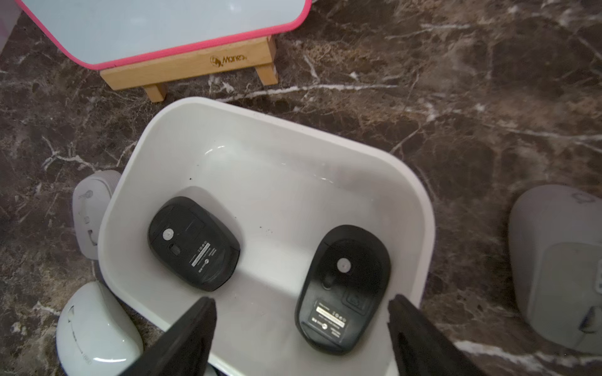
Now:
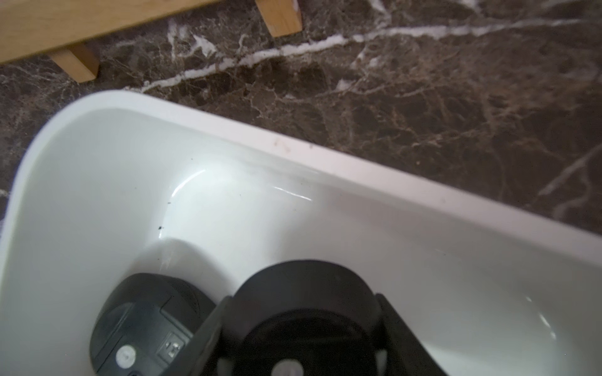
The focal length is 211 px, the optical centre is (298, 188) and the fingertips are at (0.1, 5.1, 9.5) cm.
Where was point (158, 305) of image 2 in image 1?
[188, 207]
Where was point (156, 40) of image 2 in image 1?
[201, 83]
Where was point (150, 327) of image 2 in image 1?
[182, 219]
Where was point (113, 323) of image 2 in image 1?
[163, 216]
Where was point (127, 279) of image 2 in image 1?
[172, 198]
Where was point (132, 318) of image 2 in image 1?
[173, 214]
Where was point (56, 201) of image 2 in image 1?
[157, 145]
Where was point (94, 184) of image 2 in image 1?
[171, 142]
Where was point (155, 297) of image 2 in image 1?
[186, 203]
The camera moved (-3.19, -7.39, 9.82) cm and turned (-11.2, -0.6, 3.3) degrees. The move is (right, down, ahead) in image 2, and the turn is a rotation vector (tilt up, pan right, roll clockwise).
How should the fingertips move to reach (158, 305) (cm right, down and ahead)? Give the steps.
Same point in image 1: (188, 207)
Lens distortion: small
Corrected for the turn = (188, 207) rotated by (11.2, 0.6, -3.3) degrees = (191, 172)
Shift in y = 172 - 305 = -133 px
Pixels from centre = 172 - 188 = -16 px
Depth = (focal length · move down - pixels from centre · move ahead) / shift = (211 · (-7.39) - (-16) · 9.82) / (-133) = (-1559.29 - (-157.12)) / (-133) = -1402.17 / (-133) = 10.5 cm
Right of the camera ≈ -7.0 cm
Down from the camera ≈ 5.4 cm
From the fingertips = (right, down, depth) - fingertips = (-7.0, 5.4, 10.5) - (0.1, 5.1, 9.5) = (-7.1, 0.3, 1.0) cm
If I closed now, would that point be between the fingertips? no
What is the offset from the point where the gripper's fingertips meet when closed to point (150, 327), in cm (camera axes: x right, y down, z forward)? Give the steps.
Same point in image 1: (182, 219)
Lens distortion: small
Corrected for the turn = (182, 219) rotated by (11.2, 0.6, -3.3) degrees = (187, 184)
Shift in y = 184 - 327 = -143 px
Pixels from centre = 184 - 188 = -4 px
Depth = (focal length · move down - pixels from centre · move ahead) / shift = (211 · (-7.39) - (-4) · 9.82) / (-143) = (-1559.29 - (-39.28)) / (-143) = -1520.01 / (-143) = 10.6 cm
Right of the camera ≈ -7.5 cm
Down from the camera ≈ 6.6 cm
From the fingertips = (right, down, depth) - fingertips = (-7.5, 6.6, 10.6) - (0.1, 5.1, 9.5) = (-7.6, 1.5, 1.1) cm
If I closed now, would that point be between the fingertips? no
